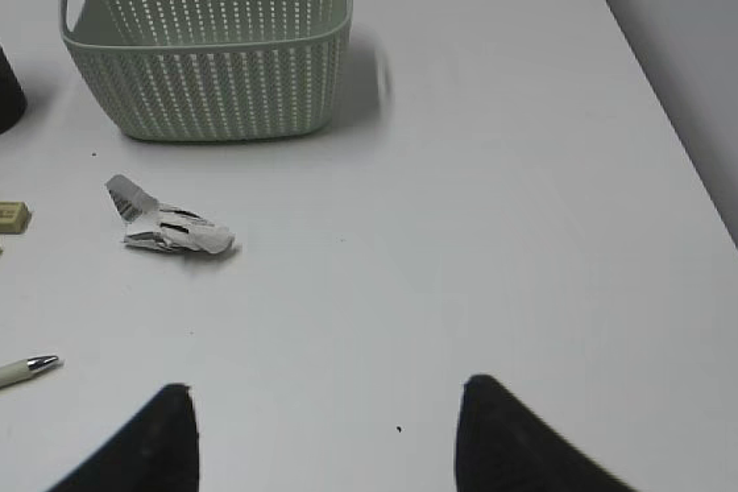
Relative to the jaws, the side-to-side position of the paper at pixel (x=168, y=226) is 4 in to the left.
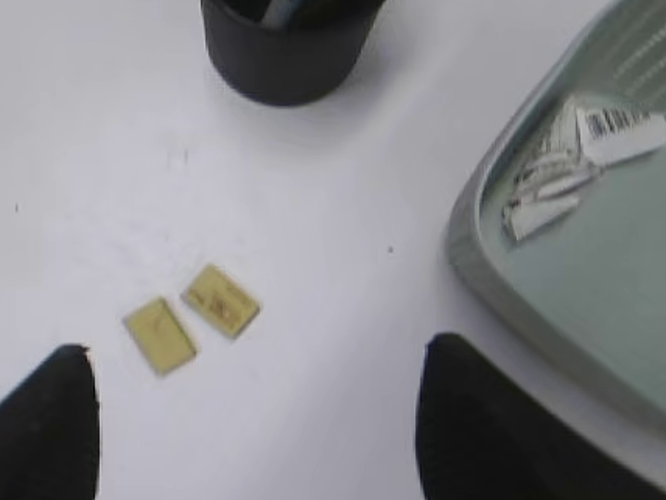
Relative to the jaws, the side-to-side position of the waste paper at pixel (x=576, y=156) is 6 in to the right.
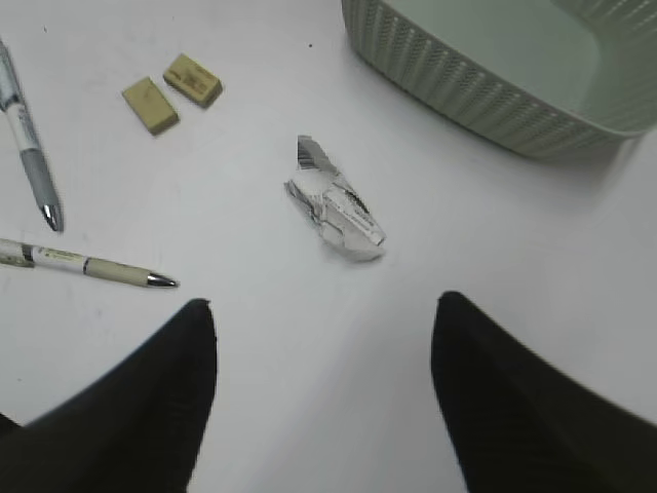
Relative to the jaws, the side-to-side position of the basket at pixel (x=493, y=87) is 4 in to the right.
